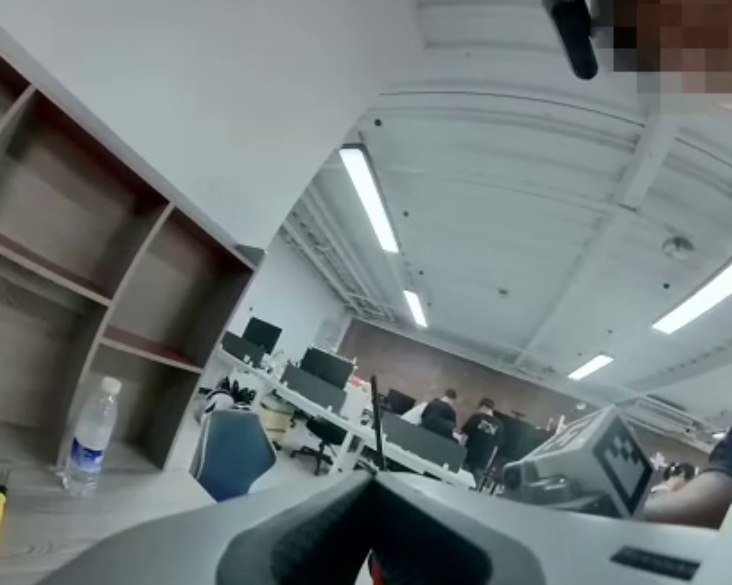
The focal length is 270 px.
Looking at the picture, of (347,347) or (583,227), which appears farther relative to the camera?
(347,347)

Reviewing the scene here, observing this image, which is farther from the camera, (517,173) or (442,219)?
(442,219)

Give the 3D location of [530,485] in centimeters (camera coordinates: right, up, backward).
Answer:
(12.6, -14.0, -15.2)

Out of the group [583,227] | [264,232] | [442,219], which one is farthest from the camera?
[442,219]

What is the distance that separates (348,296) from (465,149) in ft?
10.37

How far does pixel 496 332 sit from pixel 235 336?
3.87 metres

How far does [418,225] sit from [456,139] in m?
1.11

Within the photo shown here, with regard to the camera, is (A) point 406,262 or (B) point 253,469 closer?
(B) point 253,469

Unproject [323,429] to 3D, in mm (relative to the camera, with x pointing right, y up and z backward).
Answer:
(-478, -1507, -2721)

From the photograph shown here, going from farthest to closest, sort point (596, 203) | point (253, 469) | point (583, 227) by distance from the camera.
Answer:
point (583, 227) > point (596, 203) > point (253, 469)

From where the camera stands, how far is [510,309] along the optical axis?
3357 millimetres

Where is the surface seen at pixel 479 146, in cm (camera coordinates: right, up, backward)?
(78.9, 106.2, -179.4)

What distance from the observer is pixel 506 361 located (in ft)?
13.78

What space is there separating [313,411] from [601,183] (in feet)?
9.97

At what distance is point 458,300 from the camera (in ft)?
12.53

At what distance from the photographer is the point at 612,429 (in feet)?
0.43

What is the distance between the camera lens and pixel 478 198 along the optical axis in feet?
7.22

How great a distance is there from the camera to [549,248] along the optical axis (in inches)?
87.18

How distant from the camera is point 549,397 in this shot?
12.276 ft

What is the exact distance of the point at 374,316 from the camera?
4.83 meters

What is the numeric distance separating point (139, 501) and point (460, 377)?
4.55 m

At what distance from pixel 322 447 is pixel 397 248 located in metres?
2.37

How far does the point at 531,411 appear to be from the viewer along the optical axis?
12.174ft
